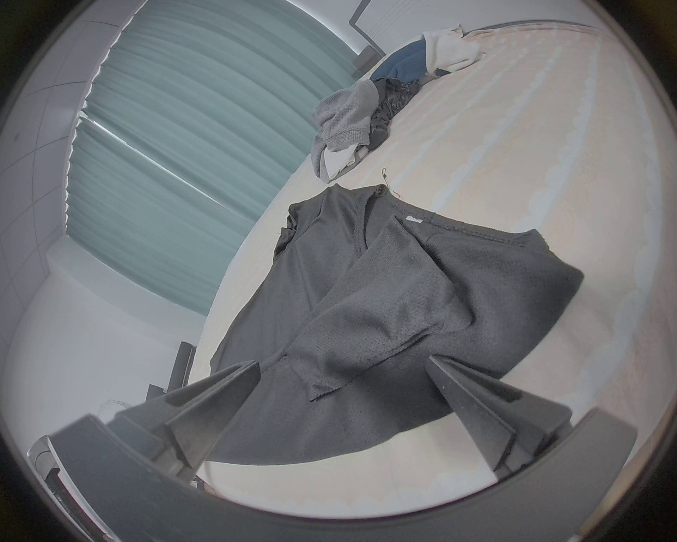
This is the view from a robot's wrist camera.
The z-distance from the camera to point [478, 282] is 90 millimeters.
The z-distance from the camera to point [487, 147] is 119 millimeters.
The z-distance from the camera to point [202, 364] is 572 millimeters.
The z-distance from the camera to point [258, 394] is 194 millimeters.
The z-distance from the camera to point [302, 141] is 1232 millimeters.
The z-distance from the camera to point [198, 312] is 2117 millimeters.
